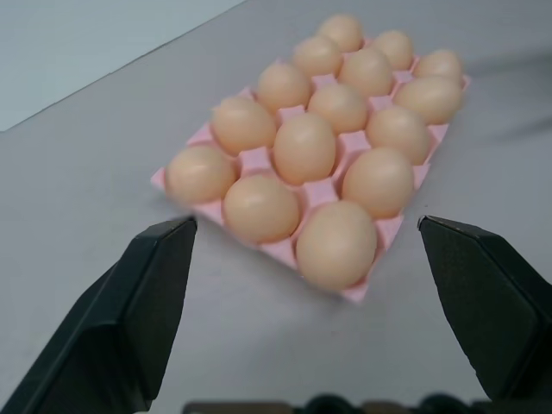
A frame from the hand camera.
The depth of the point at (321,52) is 25 cm.
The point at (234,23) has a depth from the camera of 36 cm.
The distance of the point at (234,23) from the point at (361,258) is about 31 cm.
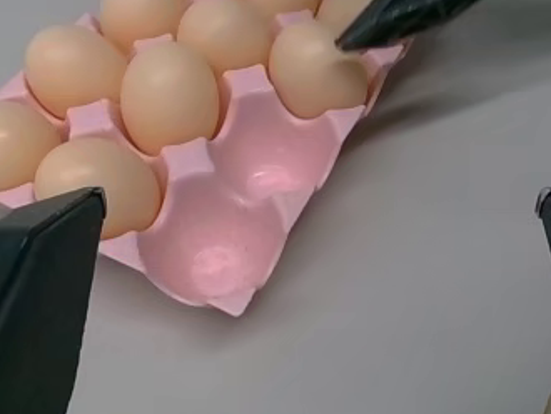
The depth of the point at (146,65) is 24 cm.
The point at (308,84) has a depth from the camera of 25 cm.
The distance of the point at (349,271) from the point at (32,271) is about 18 cm.
